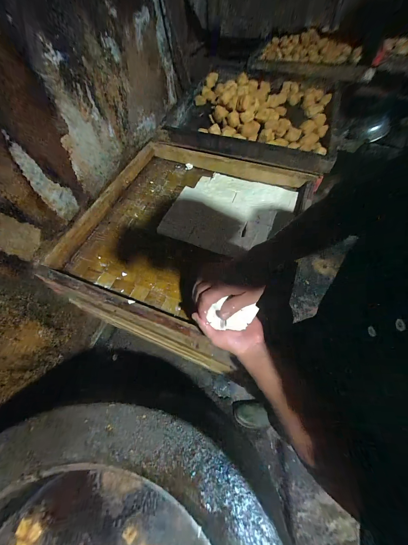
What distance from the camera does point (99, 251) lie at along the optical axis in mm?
620

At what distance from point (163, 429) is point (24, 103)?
1.057 m

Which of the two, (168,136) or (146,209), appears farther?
(168,136)

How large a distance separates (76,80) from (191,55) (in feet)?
2.927

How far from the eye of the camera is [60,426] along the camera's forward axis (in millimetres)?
588

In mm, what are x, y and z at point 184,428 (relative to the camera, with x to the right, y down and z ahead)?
(-53, 416, 583)

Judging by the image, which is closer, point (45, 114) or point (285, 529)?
point (45, 114)

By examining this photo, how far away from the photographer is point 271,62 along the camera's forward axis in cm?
104.9

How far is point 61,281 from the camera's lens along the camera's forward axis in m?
0.516

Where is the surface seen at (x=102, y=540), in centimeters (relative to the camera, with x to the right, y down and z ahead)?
(-29.9, 78.8, 64.1)

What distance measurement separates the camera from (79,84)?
811 millimetres

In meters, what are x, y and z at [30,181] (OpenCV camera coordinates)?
(-0.618, -0.324, 0.776)

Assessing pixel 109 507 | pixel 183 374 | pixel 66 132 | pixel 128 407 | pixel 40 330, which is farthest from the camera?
pixel 183 374

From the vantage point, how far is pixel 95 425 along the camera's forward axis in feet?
1.918

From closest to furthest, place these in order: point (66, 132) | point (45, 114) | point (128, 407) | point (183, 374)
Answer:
point (128, 407) → point (45, 114) → point (66, 132) → point (183, 374)

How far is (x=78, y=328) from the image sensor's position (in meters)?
1.248

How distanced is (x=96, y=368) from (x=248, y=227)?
1.226 meters

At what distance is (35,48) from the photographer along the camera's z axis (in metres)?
0.670

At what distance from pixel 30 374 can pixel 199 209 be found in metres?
1.097

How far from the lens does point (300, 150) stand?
2.288 feet

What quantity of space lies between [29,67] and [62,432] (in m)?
1.065

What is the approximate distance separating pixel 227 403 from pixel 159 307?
84.3cm

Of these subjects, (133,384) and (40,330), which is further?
(133,384)
